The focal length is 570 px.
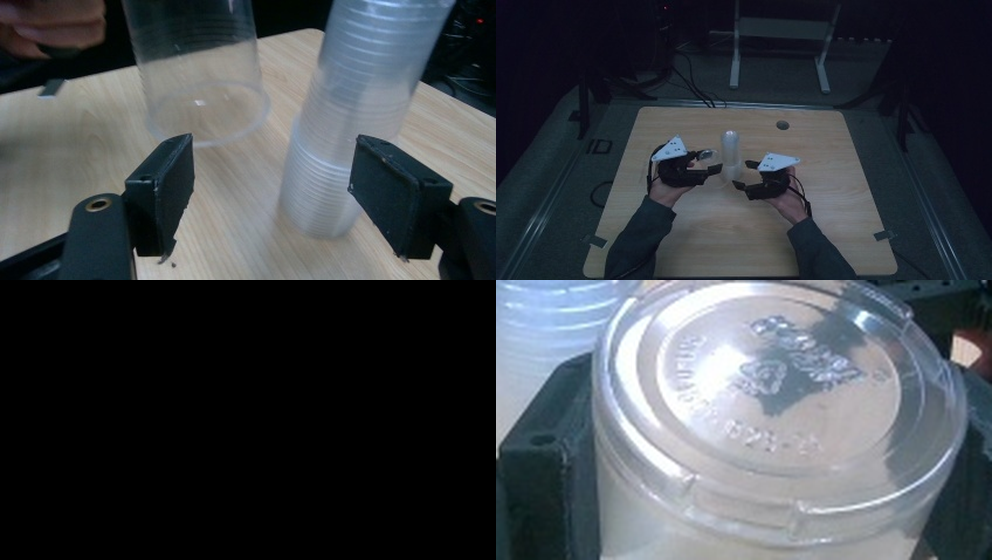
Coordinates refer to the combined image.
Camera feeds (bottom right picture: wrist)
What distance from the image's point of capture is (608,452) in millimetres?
78

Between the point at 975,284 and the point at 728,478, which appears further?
the point at 975,284

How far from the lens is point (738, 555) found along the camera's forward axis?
0.241 feet

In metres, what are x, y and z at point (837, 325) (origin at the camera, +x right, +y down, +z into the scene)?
(0.015, -0.016, 0.093)

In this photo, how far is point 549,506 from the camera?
0.075 meters

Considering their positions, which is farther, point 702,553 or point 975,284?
point 975,284

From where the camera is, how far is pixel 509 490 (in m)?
0.074

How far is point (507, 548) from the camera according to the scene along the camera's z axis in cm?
6.2

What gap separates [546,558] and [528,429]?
18 millimetres

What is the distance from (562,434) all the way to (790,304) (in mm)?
44

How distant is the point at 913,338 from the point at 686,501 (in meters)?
0.047

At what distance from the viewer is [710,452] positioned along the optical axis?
0.074 meters

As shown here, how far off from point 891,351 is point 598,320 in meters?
0.085

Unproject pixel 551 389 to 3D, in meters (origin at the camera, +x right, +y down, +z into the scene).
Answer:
(-0.030, -0.005, 0.087)

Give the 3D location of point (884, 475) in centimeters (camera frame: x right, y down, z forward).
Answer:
(1.8, 0.7, 7.5)

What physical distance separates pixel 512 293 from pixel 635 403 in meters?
0.079

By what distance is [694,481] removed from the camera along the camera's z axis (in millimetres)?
71

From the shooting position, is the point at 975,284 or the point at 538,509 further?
the point at 975,284

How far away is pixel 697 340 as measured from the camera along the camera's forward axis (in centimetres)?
8.8

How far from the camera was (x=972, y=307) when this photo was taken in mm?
202
